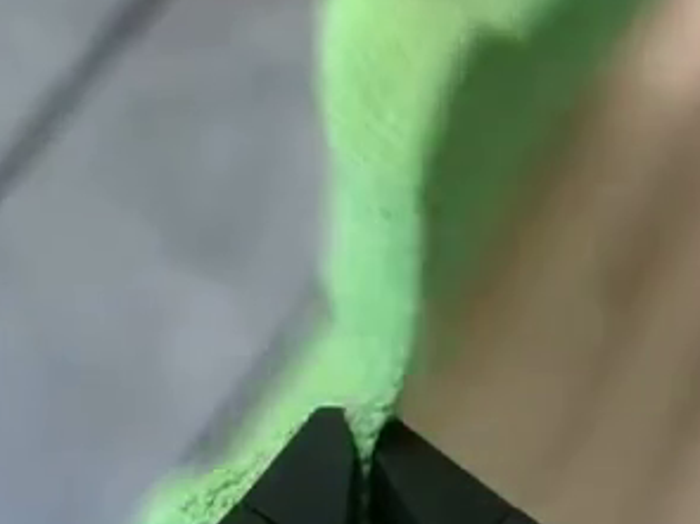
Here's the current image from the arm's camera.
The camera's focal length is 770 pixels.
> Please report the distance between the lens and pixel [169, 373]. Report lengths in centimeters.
I'd estimate 133.2 centimeters.
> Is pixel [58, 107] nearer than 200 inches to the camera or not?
Yes
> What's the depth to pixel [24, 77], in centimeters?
175.3 centimeters from the camera.
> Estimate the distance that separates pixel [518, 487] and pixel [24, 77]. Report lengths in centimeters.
It comes to 171.5 centimeters.
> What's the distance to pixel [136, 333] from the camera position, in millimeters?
It's about 1383 millimeters away.
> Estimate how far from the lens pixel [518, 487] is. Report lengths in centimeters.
About 34.7 centimeters.
